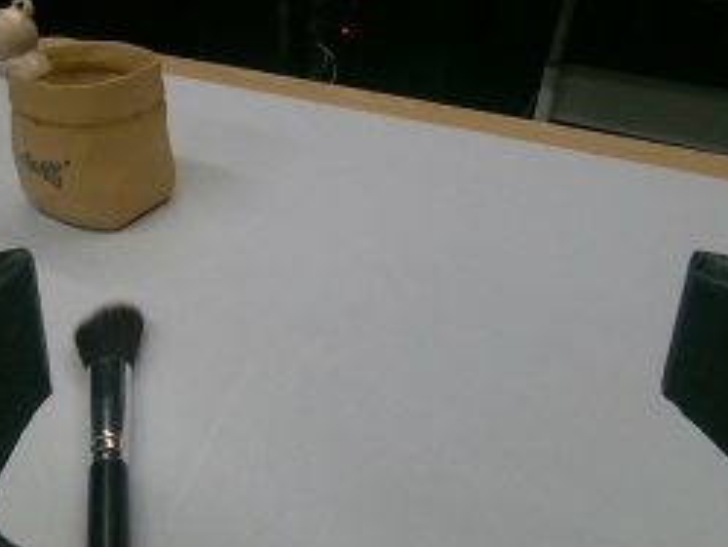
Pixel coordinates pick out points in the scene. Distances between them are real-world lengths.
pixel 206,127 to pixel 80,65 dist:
11.6 cm
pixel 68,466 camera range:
19.8 cm
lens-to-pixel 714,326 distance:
8.4 cm
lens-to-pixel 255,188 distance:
36.1 cm
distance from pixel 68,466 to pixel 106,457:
2.0 cm
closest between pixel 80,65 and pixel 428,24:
pixel 80,65
